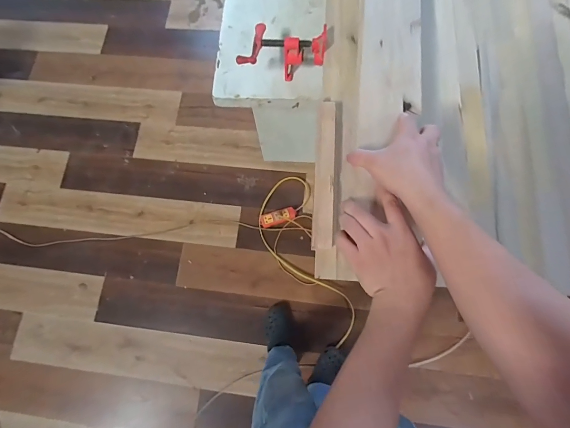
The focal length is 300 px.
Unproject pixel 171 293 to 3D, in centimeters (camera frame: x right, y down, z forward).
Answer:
(-51.0, 35.6, 132.3)

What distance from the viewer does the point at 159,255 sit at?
134.3 centimetres

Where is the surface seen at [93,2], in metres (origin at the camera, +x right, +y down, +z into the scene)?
(-1.075, -1.186, 1.664)

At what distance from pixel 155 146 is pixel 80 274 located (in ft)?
2.27

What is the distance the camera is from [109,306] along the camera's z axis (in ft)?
4.30

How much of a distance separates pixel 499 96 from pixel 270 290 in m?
1.04

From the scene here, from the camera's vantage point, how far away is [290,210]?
1346mm

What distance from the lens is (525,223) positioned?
1.714ft

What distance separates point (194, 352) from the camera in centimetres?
121.3

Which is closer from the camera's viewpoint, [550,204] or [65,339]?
[550,204]

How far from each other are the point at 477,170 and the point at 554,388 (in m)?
0.40

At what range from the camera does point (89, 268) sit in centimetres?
133.2

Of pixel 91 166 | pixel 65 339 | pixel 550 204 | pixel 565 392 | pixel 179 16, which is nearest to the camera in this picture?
pixel 565 392

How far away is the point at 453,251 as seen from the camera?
30.1 centimetres

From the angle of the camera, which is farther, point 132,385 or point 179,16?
point 179,16

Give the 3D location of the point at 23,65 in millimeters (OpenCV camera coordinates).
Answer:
(-1411, -800, 1583)

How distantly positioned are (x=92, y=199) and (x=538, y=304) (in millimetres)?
1618

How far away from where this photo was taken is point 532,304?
0.25 meters

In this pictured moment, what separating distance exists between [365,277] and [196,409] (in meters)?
1.18

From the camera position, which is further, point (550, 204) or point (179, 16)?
point (179, 16)

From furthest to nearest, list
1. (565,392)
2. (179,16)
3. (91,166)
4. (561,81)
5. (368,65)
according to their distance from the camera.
(179,16) → (91,166) → (561,81) → (368,65) → (565,392)

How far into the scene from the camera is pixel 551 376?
237 mm

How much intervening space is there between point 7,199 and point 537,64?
198.7 centimetres
